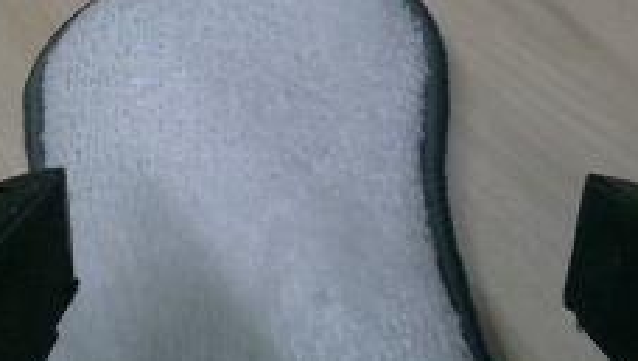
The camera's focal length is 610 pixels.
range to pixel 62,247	8.7 centimeters.
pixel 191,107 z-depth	14.1 centimeters.
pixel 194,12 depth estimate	15.2 centimeters.
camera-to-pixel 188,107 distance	14.1 centimeters.
